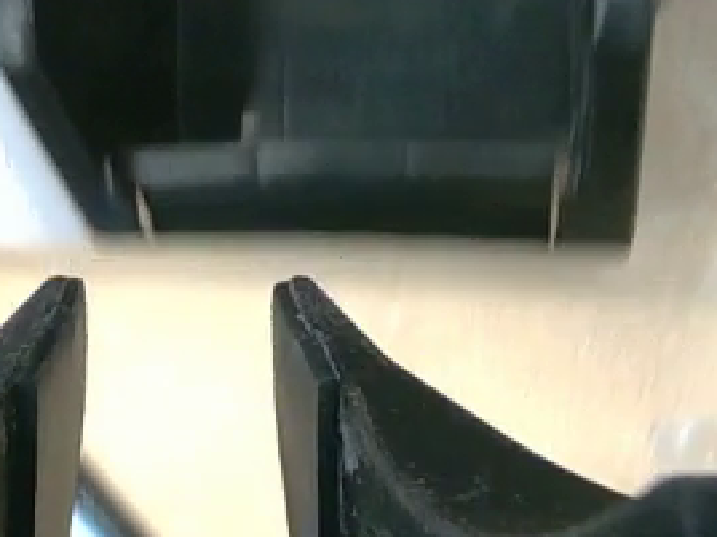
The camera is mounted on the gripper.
I'd like the distance from the camera to point <314, 412>. No need to be exact.
10cm.

distance camera point <156, 276>
No need to be exact.
28cm.

Find the distance between point <432, 455> and the camera. No need to be exact.
9cm.

what depth is point <563, 420> at
No need to be exact.
26cm.

quick q: point <429, 426> under 14cm from the cam?
Yes.

How far into the scene is point <319, 97>, counting from the camera? No need to be exact.
26cm.

Estimate the distance that separates point <432, 191> and point <432, 455>. No need to be exact.
14cm.

